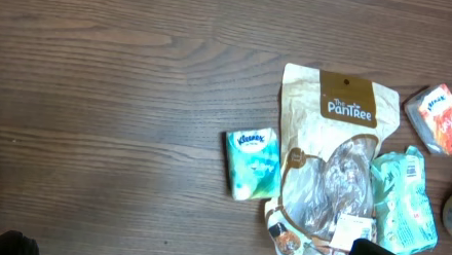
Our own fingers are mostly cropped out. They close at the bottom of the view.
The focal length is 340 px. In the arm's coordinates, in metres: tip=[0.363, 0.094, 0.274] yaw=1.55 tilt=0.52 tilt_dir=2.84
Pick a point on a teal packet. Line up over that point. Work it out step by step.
Teal packet: at (407, 235)
Where the gripper would land: (148, 174)
Offset right in the image ≈ 0.300 m
Offset up in the image ≈ -0.071 m
Image right, in the arm's axes = (cos(yaw), sin(yaw)) = (cos(1.55), sin(1.55)) = (0.021, 1.000)
Image up, in the arm's axes = (-sin(yaw), cos(yaw)) = (-1.000, 0.021)
Move = offset right × image right + offset up × image up = 0.300 × (0.021, 1.000) + (-0.071) × (-1.000, 0.021) = (0.077, 0.299) m
New position = tip + move = (0.363, 0.094) + (0.077, 0.299) = (0.440, 0.393) m
Length of the move = √(0.077² + 0.299²) = 0.309 m
Lined up already (within 0.02 m)? 0.309 ≥ 0.02, so no
